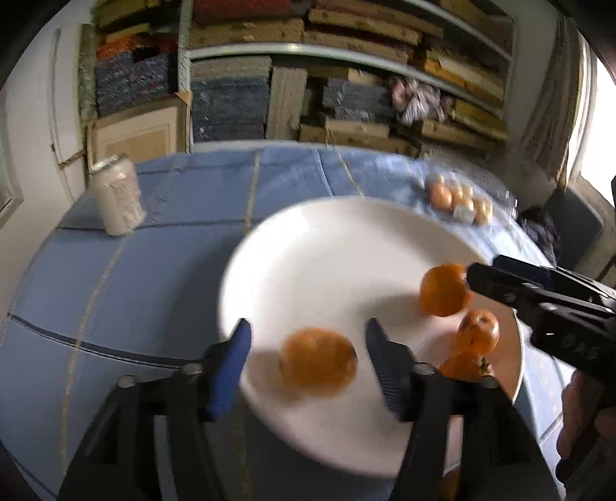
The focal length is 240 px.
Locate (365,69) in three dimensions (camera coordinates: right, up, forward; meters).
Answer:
(0.295, 1.008, 0.910)

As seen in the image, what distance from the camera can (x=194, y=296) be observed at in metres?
0.18

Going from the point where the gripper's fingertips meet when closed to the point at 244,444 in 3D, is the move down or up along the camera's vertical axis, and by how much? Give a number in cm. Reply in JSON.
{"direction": "down", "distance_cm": 7.7}

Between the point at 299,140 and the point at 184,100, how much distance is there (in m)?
0.62

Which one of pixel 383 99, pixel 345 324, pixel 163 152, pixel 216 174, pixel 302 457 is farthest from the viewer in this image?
pixel 383 99

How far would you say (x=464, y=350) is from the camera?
0.15 m

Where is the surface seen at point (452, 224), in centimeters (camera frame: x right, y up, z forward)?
(22.0, 5.9, 31.5)

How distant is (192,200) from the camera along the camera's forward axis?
284mm

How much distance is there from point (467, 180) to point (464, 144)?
3.443 feet

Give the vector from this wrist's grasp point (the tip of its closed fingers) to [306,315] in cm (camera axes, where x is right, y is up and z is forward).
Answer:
(-0.2, -0.6, 4.8)

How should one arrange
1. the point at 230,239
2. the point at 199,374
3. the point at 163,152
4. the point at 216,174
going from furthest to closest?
the point at 163,152 > the point at 216,174 > the point at 230,239 > the point at 199,374

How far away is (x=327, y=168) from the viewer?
0.38 m

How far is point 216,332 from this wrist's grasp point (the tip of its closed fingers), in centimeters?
7.9

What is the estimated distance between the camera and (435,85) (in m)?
0.89

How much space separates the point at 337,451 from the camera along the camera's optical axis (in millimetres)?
89

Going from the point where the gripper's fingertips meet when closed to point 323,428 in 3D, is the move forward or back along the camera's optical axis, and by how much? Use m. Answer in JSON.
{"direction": "back", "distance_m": 0.024}

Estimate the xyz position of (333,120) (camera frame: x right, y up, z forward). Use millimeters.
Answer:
(121, 702, 1021)

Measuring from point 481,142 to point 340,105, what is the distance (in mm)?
886

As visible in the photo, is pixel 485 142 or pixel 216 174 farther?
pixel 485 142

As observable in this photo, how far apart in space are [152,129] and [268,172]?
3.097 feet

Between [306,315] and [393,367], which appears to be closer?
[393,367]

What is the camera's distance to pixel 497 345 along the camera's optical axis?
0.15 metres

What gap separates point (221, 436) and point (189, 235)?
0.660 feet

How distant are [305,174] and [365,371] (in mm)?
304

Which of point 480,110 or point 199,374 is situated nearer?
point 199,374

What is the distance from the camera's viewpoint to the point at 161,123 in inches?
31.54

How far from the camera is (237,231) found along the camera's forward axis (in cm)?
24.8
